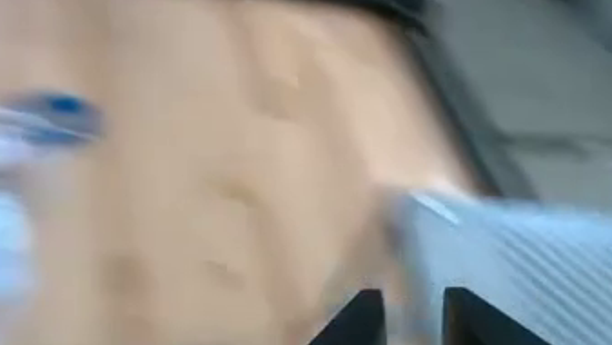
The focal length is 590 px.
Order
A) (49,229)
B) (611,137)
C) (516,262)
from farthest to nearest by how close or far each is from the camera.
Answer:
(611,137) > (49,229) > (516,262)

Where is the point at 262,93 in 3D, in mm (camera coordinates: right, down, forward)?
(-39, -73, 574)

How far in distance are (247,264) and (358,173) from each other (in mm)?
153

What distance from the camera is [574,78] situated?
2.766m

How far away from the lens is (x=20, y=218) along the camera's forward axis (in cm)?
40.7

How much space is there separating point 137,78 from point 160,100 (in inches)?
1.17

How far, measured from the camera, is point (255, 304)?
0.414m

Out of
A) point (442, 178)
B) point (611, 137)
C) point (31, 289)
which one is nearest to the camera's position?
point (31, 289)

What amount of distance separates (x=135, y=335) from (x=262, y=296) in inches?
3.50

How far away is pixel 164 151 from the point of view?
48.6 cm

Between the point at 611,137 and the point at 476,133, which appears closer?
the point at 476,133

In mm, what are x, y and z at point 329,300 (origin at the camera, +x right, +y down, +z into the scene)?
(18, 95, 434)

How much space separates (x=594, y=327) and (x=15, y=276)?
1.127 feet

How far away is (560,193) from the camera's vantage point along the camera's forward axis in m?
2.106

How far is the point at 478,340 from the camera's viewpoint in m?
0.078

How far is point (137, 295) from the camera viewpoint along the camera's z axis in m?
0.393

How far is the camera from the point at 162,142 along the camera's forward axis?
19.38 inches

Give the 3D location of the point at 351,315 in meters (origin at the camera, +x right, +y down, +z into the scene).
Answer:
(0.007, 0.022, 0.092)

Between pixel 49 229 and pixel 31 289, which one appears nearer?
pixel 31 289

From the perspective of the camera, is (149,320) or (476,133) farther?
(476,133)

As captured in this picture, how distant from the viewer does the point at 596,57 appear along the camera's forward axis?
3035mm

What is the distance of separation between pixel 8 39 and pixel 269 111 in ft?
0.716

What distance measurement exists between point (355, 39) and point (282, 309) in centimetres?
38.1
